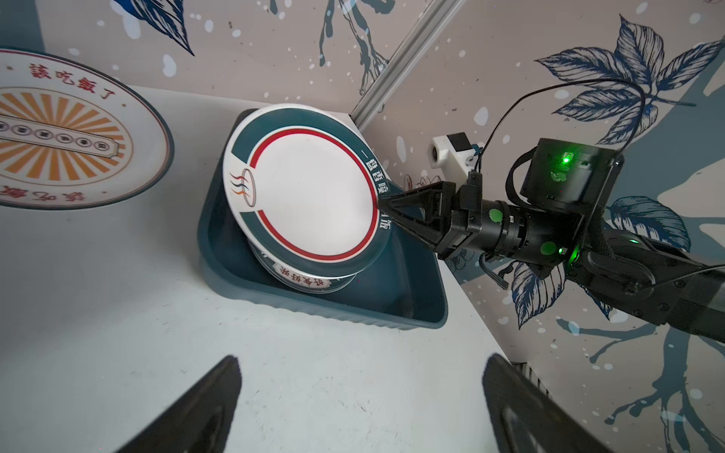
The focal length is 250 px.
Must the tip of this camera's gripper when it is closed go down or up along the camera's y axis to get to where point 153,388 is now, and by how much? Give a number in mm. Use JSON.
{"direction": "down", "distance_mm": 76}

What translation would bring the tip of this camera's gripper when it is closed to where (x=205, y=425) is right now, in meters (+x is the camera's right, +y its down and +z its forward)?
(-0.045, 0.005, -0.020)

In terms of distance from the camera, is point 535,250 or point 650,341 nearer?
point 535,250

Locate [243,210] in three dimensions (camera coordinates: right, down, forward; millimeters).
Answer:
(-95, -8, 206)

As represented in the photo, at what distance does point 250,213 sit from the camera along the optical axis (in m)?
0.211

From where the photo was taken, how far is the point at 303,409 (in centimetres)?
26.5

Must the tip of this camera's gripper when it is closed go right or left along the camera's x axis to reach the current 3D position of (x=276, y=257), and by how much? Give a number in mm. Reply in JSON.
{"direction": "left", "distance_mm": 68}

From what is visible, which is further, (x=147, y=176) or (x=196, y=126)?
(x=196, y=126)

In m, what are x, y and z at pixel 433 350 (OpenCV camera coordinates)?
(0.122, 0.206, 0.431)

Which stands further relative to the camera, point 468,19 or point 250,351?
point 468,19

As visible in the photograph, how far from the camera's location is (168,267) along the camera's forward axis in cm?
25.3

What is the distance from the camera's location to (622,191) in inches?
17.45

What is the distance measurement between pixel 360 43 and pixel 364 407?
59.8 centimetres

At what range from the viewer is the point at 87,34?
0.281 meters

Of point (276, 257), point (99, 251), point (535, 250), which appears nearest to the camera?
point (276, 257)

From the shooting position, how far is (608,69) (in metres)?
0.422

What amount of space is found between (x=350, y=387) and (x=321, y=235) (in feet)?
0.609

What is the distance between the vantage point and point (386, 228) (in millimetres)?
301

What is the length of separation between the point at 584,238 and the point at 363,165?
0.238 m

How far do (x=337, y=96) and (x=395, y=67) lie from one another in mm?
159

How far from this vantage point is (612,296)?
0.737 ft

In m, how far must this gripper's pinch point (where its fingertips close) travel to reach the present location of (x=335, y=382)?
0.244

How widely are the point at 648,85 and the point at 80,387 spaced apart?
75.6 centimetres

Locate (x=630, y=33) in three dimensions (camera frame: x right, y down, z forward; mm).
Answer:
(424, -275, 400)

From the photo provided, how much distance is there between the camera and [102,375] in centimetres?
19.2

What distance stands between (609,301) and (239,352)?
0.351 metres

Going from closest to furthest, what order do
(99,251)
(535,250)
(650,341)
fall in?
(99,251)
(535,250)
(650,341)
